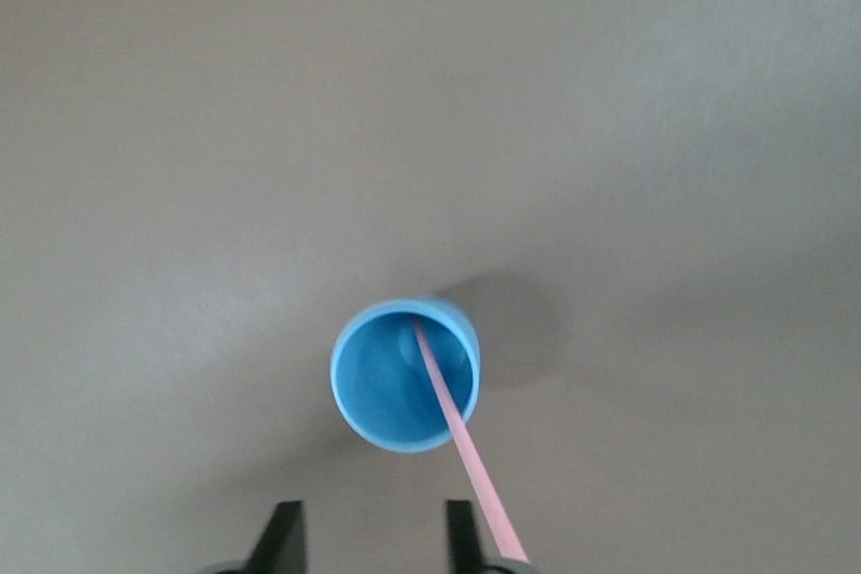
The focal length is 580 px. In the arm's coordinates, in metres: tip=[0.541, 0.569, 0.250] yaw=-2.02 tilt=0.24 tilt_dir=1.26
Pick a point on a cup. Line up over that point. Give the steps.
Cup: pixel (405, 377)
Where the gripper would land: (451, 396)
Error right in the picture ~ -0.040 m
Error up in the picture ~ -0.009 m, ignoring height (the point only appears above the landing spot because of the viewpoint)
Picture right, in the arm's axes = (cos(yaw), sin(yaw)) = (cos(-2.02), sin(-2.02)) = (-0.434, -0.901)
Picture up, in the arm's axes = (-sin(yaw), cos(yaw)) = (0.901, -0.434)
Move = error right * picture right + error up * picture up = -0.040 * (-0.434, -0.901) + (-0.009) * (0.901, -0.434) = (0.009, 0.040) m
Goal = tip + move = (0.541, 0.569) + (0.009, 0.040) = (0.550, 0.609) m
Length of the move = sqrt(0.009**2 + 0.040**2) = 0.041 m
Already lined up (within 0.02 m)? 0.041 >= 0.02, so no
